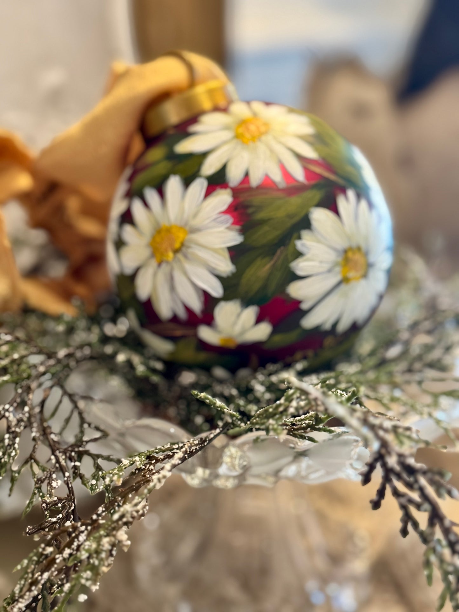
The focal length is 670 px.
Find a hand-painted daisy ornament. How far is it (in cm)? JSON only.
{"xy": [246, 233], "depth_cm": 17.1}
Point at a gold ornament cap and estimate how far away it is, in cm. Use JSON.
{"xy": [186, 106], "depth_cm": 19.7}
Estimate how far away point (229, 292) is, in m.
0.17
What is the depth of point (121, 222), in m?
0.19
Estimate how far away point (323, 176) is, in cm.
17.6
